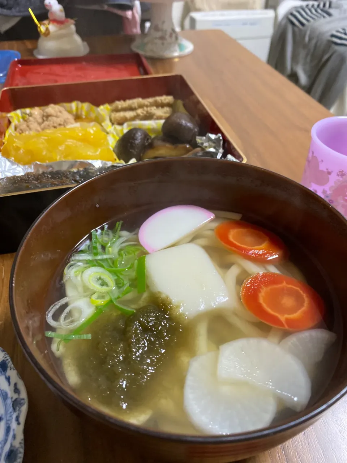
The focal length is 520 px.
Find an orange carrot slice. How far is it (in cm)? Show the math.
Pixel: (282, 301)
Edge pixels: (241, 286), (322, 316)
Size in the image = √((322 - 241)² + (316 - 286)²) = 86 px
True size ≈ 4.1 cm
Distance = focal length · true size / size in the image = 520 · 4.1 / 86 = 24.8 cm
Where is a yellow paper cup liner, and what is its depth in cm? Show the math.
Pixel: (73, 110)
Edge pixels: (7, 116), (109, 118)
Size in the image = √((109 - 7)² + (118 - 116)²) = 102 px
True size ≈ 7.7 cm
Distance = focal length · true size / size in the image = 520 · 7.7 / 102 = 39.3 cm
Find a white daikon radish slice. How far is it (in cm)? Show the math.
Pixel: (266, 370)
Edge pixels: (219, 347), (310, 391)
Size in the image = √((310 - 219)² + (391 - 347)²) = 101 px
True size ≈ 4.2 cm
Distance = focal length · true size / size in the image = 520 · 4.2 / 101 = 21.6 cm
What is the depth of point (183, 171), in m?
0.26
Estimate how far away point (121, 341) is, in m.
0.22
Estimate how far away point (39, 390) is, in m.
0.23
